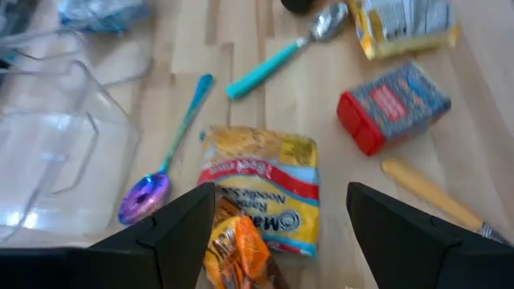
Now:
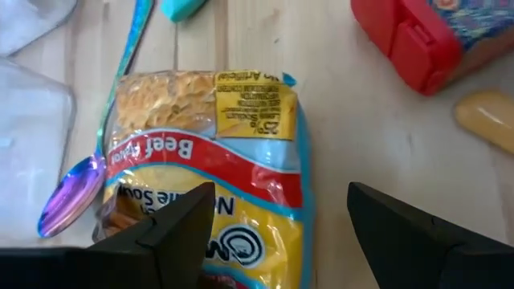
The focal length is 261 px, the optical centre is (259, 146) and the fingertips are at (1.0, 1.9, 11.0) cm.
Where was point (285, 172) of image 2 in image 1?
[313, 184]
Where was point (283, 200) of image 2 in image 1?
[311, 197]
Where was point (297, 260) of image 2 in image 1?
[317, 227]
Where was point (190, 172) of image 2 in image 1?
[263, 180]
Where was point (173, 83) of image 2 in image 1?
[256, 134]
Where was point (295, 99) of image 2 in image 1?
[317, 150]
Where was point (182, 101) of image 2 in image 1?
[263, 144]
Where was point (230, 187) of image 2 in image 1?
[284, 189]
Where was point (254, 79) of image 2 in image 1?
[301, 138]
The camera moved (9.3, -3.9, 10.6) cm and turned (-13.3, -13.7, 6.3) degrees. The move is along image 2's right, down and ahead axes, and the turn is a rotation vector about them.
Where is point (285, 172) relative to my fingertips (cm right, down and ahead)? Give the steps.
Match in image 1: (313, 184)
Lens distortion: small
Corrected for the turn = (313, 184) rotated by (13.3, 13.7, -6.3) degrees = (383, 113)
Shift in x = 383 − 285 = 98 px
Pixels from centre = 383 − 259 = 124 px
Depth = (focal length × move right − pixels from centre × move ahead) ÷ shift = (261 × 9.3 − 124 × 10.6) ÷ 98 = (2427.3 − 1314.4) ÷ 98 = 1112.9 ÷ 98 = 11.4 cm
Right of the camera = (x − centre x) × depth ÷ focal length = (285 − 259) × 11.4 ÷ 261 = 1.1 cm
Down from the camera = (y − centre y) × depth ÷ focal length = (172 − 146) × 11.4 ÷ 261 = 1.1 cm
From the fingertips = (right, down, depth) − fingertips = (1.1, 1.1, 11.4) − (1.0, 1.9, 11.0) = (0.1, -0.8, 0.4) cm
Is that point where the fingertips would close? maybe
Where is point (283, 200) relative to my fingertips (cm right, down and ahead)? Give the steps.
Match in image 1: (311, 197)
Lens distortion: small
Corrected for the turn = (311, 197) rotated by (13.3, 13.7, -6.3) degrees = (382, 127)
Shift in x = 382 − 283 = 99 px
Pixels from centre = 382 − 259 = 123 px
Depth = (focal length × move right − pixels from centre × move ahead) ÷ shift = (261 × 9.3 − 123 × 10.6) ÷ 99 = (2427.3 − 1303.8) ÷ 99 = 1123.5 ÷ 99 = 11.3 cm
Right of the camera = (x − centre x) × depth ÷ focal length = (283 − 259) × 11.3 ÷ 261 = 1.0 cm
Down from the camera = (y − centre y) × depth ÷ focal length = (200 − 146) × 11.3 ÷ 261 = 2.3 cm
From the fingertips = (right, down, depth) − fingertips = (1.0, 2.3, 11.3) − (1.0, 1.9, 11.0) = (0.0, 0.4, 0.3) cm
Is that point where the fingertips would close? yes
